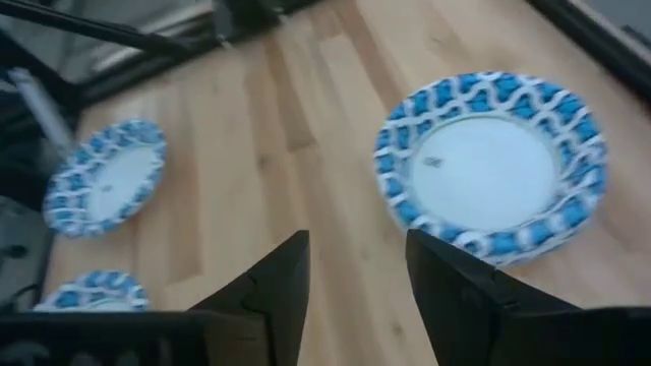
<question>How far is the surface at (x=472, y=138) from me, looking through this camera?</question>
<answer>33.4 centimetres</answer>
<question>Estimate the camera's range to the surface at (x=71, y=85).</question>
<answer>58.7 centimetres</answer>
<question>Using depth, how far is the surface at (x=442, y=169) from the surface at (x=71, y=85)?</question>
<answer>64.9 centimetres</answer>
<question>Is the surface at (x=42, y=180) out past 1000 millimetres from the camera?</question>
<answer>yes</answer>
